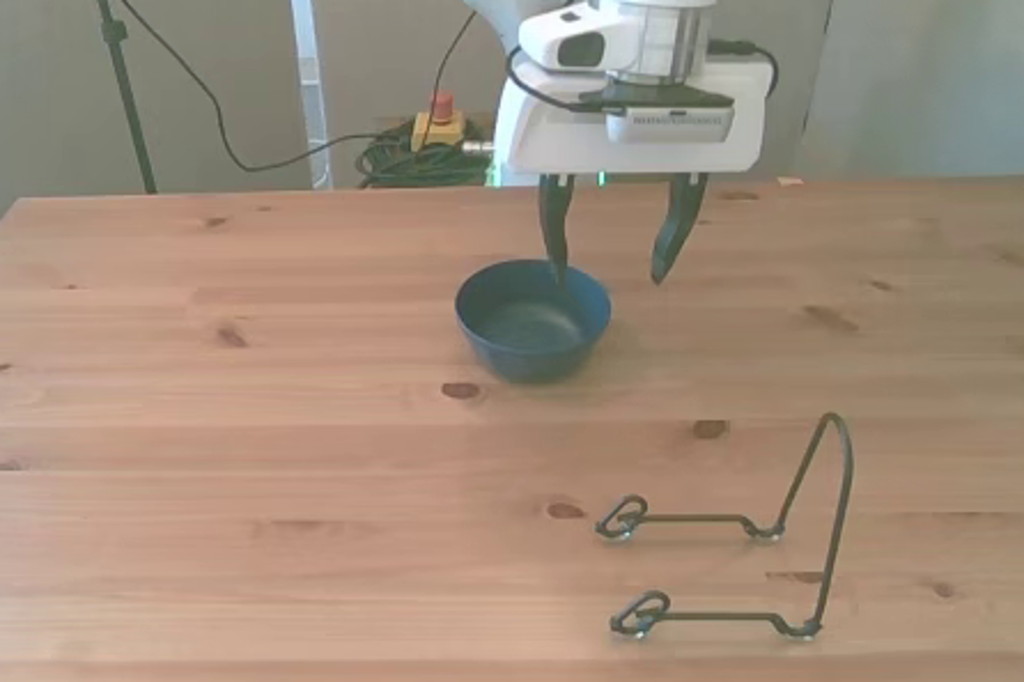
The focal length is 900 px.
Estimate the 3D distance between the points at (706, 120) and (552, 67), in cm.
13.1
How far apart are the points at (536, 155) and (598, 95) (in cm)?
5.9
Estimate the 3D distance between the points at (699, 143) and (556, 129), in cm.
10.9
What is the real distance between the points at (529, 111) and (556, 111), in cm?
2.4
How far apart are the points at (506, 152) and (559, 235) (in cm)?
8.4
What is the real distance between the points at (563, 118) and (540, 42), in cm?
5.9
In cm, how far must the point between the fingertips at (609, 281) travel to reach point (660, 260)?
4.2
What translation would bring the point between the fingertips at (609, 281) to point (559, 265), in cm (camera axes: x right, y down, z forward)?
-4.4, -1.3, -2.7
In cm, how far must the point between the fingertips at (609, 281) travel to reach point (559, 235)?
6.9
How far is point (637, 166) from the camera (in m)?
0.651
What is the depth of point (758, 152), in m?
0.662
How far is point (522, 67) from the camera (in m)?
0.630
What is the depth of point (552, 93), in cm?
61.1
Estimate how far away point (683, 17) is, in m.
0.581
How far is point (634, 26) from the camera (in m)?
0.585
